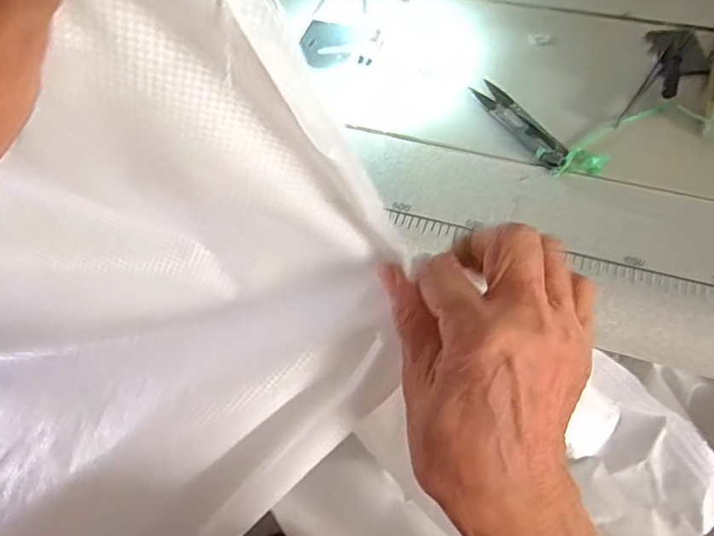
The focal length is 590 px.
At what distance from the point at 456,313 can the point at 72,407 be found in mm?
229

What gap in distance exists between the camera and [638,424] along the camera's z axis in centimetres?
49.6

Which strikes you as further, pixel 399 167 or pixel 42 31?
pixel 399 167

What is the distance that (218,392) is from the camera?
0.975 feet

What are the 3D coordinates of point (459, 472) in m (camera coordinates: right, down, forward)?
(0.041, 0.081, 0.233)

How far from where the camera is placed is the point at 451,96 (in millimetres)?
450

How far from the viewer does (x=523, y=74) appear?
45.1 cm

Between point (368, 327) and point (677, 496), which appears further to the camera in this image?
point (677, 496)

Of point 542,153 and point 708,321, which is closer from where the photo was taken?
point 708,321

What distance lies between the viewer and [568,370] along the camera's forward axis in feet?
0.79

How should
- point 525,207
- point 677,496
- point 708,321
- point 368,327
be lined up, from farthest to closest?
point 677,496 > point 525,207 > point 708,321 > point 368,327

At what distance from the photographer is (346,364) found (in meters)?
0.28

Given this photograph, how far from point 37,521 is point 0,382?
0.341ft

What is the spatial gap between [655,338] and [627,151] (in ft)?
0.44

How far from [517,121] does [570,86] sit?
0.187 feet

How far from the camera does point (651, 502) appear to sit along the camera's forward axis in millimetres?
485

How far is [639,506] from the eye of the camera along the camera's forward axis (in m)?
0.48

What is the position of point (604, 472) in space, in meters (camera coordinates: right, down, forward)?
(0.211, 0.175, 0.500)

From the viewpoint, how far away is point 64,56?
18.0 centimetres

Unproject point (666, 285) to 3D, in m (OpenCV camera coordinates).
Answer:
(0.184, 0.010, 0.349)

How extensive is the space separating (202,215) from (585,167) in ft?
0.85

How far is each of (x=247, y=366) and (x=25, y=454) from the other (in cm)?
13.7

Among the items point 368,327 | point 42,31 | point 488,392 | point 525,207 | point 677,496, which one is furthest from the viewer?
point 677,496
